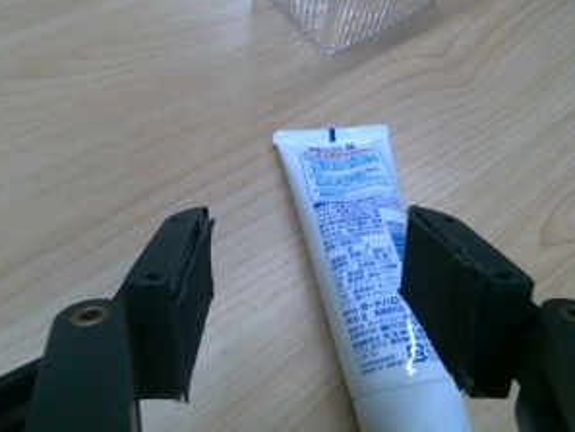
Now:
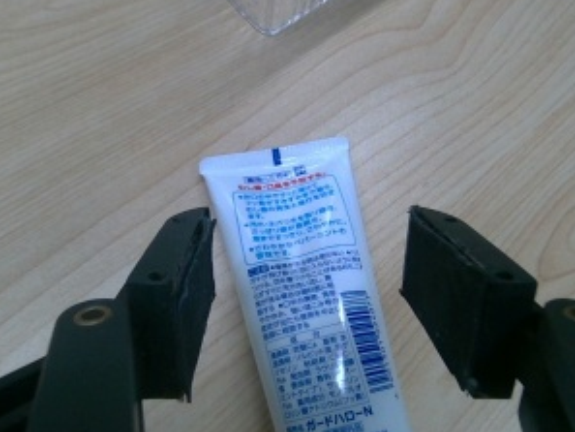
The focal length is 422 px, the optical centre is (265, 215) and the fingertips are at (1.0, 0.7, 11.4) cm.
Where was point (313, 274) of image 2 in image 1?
[364, 208]
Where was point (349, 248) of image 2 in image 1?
[391, 196]
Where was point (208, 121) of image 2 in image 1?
[278, 109]
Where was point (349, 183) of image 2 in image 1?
[389, 155]
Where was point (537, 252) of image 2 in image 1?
[540, 225]
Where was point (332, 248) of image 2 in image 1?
[377, 193]
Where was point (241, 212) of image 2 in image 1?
[306, 167]
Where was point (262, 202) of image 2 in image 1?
[322, 163]
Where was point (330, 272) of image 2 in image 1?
[377, 207]
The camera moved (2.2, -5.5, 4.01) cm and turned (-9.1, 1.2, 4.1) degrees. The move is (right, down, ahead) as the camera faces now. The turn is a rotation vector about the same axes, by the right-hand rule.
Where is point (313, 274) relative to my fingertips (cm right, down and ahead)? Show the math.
In image 1: (364, 208)
Lens distortion: small
Without the rotation = (364, 208) rotated by (9.1, -1.2, -4.1) degrees = (353, 134)
Disparity in y = 134 - 274 = -140 px
Pixels from centre = 134 - 215 = -81 px
Depth = (focal length · move down - pixels from centre · move ahead) / disparity = (422 · (-5.5) - (-81) · 4.01) / (-140) = (-2321 - (-324.81)) / (-140) = -1996.19 / (-140) = 14.3 cm
Right of the camera = (x - centre x) · depth / focal length = (313 - 265) · 14.3 / 422 = 1.6 cm
Down from the camera = (y - centre y) · depth / focal length = (274 - 215) · 14.3 / 422 = 2.0 cm
From the fingertips = (right, down, depth) - fingertips = (1.6, 2.0, 14.3) - (1.0, 0.7, 11.4) = (0.6, 1.3, 2.9) cm
If I closed now, would that point be between the fingertips? no
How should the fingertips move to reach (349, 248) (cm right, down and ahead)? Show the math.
In image 1: (391, 196)
Lens distortion: small
Without the rotation = (391, 196) rotated by (9.1, -1.2, -4.1) degrees = (380, 119)
Disparity in y = 119 - 248 = -129 px
Pixels from centre = 119 - 215 = -96 px
Depth = (focal length · move down - pixels from centre · move ahead) / disparity = (422 · (-5.5) - (-96) · 4.01) / (-129) = (-2321 - (-384.96)) / (-129) = -1936.04 / (-129) = 15.0 cm
Right of the camera = (x - centre x) · depth / focal length = (349 - 265) · 15.0 / 422 = 3.0 cm
Down from the camera = (y - centre y) · depth / focal length = (248 - 215) · 15.0 / 422 = 1.2 cm
From the fingertips = (right, down, depth) - fingertips = (3.0, 1.2, 15.0) - (1.0, 0.7, 11.4) = (2.0, 0.5, 3.6) cm
If I closed now, would that point be between the fingertips? no
